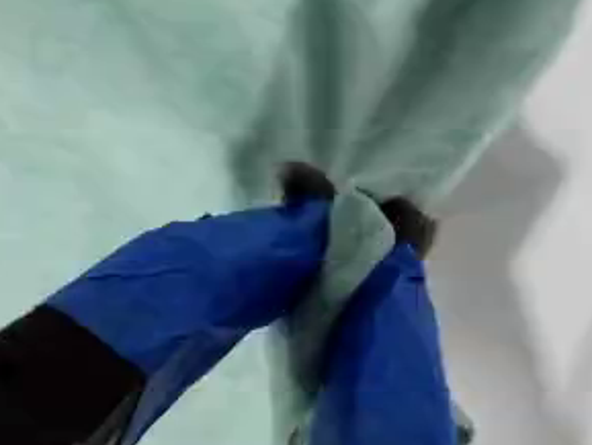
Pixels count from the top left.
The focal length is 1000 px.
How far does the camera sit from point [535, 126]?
266 millimetres

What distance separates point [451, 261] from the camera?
279 millimetres

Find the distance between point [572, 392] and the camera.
269 millimetres

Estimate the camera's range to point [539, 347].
271 millimetres

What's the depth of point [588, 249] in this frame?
264 millimetres

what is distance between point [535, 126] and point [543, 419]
81 millimetres

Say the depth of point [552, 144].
266 millimetres

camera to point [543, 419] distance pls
274 millimetres

